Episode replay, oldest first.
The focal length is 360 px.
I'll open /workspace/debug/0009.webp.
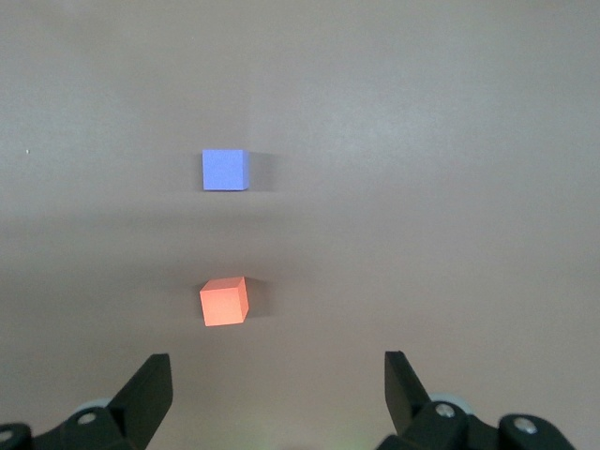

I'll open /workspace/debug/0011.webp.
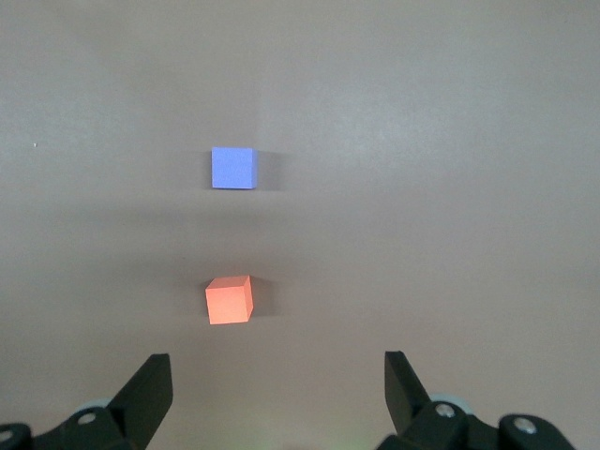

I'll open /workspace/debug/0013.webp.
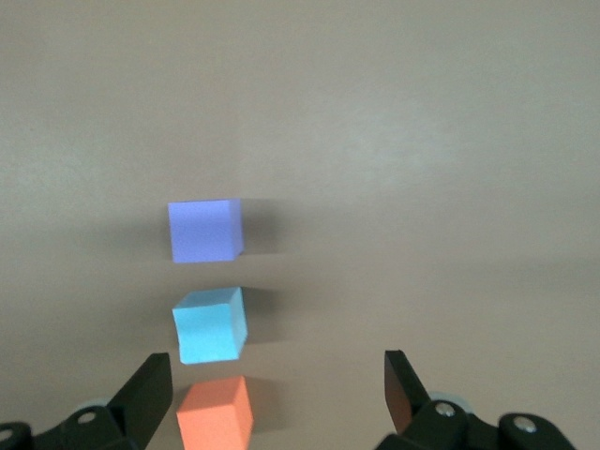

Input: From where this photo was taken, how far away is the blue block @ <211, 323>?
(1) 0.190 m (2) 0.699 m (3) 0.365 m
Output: 3
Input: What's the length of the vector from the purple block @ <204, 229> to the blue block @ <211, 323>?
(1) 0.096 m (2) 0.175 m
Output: 1
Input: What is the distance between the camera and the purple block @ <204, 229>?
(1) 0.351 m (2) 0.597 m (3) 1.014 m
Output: 1
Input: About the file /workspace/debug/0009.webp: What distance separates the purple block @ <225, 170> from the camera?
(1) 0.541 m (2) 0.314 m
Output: 1
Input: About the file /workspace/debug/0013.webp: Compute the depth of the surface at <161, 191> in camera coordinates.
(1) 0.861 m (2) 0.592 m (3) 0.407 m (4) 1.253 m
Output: 3
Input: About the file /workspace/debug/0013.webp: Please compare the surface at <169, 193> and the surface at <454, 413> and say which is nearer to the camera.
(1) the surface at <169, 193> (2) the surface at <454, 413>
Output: 2
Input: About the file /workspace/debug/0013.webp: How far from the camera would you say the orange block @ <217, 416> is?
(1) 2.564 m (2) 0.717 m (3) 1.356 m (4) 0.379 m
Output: 4
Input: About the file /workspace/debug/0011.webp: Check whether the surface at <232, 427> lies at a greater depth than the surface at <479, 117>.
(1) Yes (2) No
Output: 1
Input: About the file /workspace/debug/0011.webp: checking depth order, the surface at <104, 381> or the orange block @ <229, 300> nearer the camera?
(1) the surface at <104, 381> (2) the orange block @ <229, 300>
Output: 2
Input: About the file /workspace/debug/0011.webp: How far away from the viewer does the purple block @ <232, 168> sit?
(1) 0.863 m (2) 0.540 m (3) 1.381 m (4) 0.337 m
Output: 2
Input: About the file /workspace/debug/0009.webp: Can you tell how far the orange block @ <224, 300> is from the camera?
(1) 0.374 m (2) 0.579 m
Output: 2
